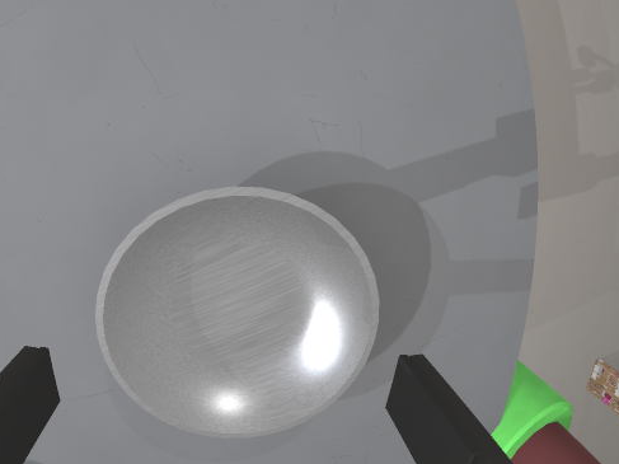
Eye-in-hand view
Give the depth of point (106,439) relative to the camera. (in cm)
15.9 cm.
Is it the case that point (272,20) lies farther from the camera than the bowl at (237,312)? Answer yes or no.
No.
Ranking point (598,406) and point (181,125) by distance from the camera, which comes out farther?
Point (598,406).
Could you estimate how far point (85,275) is from the camera, in cm?
13.7 cm.
Quick one: depth of point (108,73), in cm?
12.1 cm.
camera to point (273,93) distance pls
(in cm)
13.9 cm.
I'd like to know the distance between the bowl at (237,312) and point (273,93). (in cm)
9.1 cm.
Give an estimate of the distance between point (85,275) and point (181,125). (in cm)
7.6 cm.
